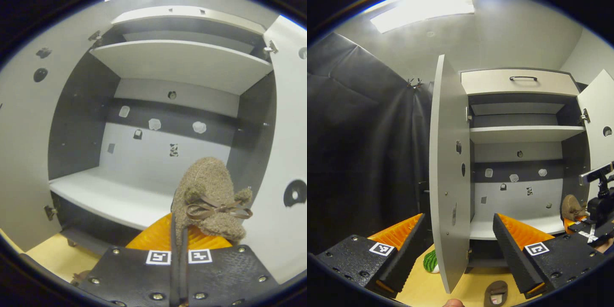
Distance of the cabinet near (116, 196) from the lens? (Unit: centimetres) Leave out the unit.
Answer: 34.4
Is it the case that pixel (146, 157) lies farther from the camera than pixel (211, 67)?
Answer: Yes.
What's the distance from my viewpoint to pixel (145, 195)? (Unit: centimetres) Leave out the unit.
Answer: 38.3
Find the real distance, not the image one, between pixel (246, 181) and the cabinet near (116, 196). (Unit: centimetres) Leave out the unit.
Answer: 32.2
Range to pixel (246, 181)? (Unit: centimetres) Leave out the unit.
Answer: 24.1
